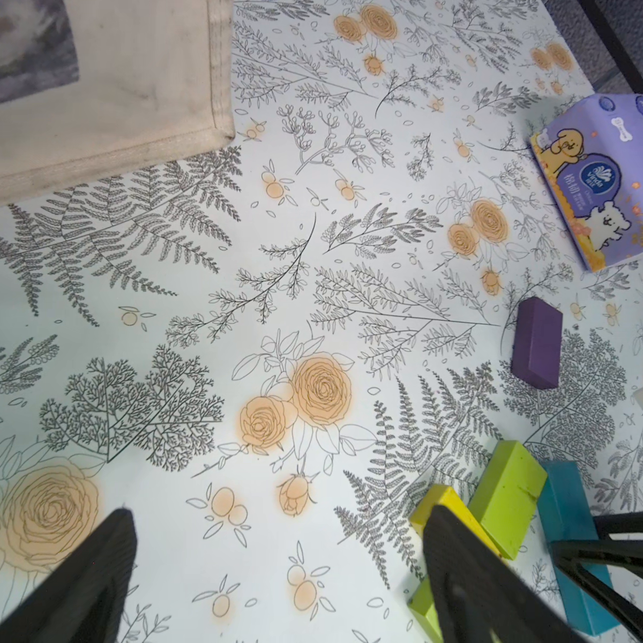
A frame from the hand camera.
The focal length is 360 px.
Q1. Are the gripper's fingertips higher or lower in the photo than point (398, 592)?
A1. higher

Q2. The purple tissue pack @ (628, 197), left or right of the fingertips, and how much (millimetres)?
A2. 290 to the right

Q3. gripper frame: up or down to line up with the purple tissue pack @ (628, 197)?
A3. up

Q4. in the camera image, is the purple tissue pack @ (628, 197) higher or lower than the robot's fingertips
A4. higher

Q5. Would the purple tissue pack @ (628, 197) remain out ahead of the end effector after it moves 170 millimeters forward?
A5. yep

